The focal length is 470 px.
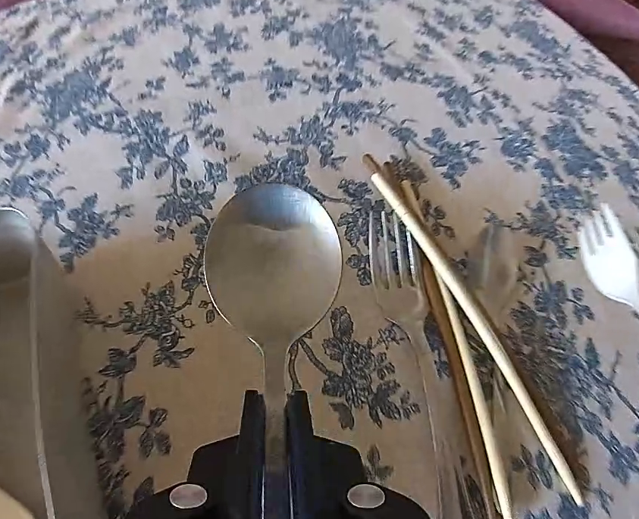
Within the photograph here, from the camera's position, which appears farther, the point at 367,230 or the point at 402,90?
the point at 402,90

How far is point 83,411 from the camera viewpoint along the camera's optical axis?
176 mm

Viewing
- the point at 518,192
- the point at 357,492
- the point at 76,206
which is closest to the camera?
the point at 357,492

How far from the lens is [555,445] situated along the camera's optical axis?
0.182 metres

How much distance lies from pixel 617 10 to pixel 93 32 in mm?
1105

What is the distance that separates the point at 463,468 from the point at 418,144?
0.203 metres

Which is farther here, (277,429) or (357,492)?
(277,429)

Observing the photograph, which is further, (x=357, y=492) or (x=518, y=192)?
(x=518, y=192)

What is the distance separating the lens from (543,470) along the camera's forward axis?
0.593 feet

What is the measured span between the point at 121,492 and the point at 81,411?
39mm

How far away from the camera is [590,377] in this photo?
209mm

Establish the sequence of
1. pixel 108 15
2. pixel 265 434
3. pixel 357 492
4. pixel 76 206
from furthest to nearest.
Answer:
1. pixel 108 15
2. pixel 76 206
3. pixel 265 434
4. pixel 357 492

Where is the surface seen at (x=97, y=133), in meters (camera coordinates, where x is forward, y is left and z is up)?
(0.290, 0.152, 0.090)

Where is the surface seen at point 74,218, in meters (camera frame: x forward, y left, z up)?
(0.245, 0.142, 0.026)

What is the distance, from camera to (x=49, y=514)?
0.359 ft

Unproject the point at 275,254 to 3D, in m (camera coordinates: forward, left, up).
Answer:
(0.146, 0.014, 0.001)

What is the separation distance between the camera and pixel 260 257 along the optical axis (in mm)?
146

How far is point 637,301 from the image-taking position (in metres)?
0.163

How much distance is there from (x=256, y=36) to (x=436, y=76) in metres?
0.157

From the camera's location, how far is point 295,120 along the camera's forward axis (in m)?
0.304

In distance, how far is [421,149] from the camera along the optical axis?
0.295 metres

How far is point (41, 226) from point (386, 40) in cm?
31.8

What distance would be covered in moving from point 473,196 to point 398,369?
126mm
